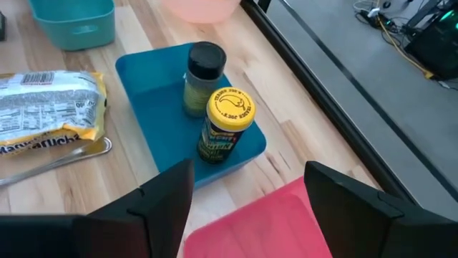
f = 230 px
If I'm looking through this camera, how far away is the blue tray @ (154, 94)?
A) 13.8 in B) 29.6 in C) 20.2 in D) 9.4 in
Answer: A
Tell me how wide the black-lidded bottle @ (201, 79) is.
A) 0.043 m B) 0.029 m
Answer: A
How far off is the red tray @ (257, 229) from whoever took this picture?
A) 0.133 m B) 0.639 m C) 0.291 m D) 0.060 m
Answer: C
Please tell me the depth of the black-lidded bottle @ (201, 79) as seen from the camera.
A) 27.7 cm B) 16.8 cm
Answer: A
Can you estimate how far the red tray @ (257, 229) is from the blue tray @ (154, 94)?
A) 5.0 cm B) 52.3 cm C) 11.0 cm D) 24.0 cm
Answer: D
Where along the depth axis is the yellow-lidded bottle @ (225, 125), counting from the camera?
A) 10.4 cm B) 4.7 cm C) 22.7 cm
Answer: C
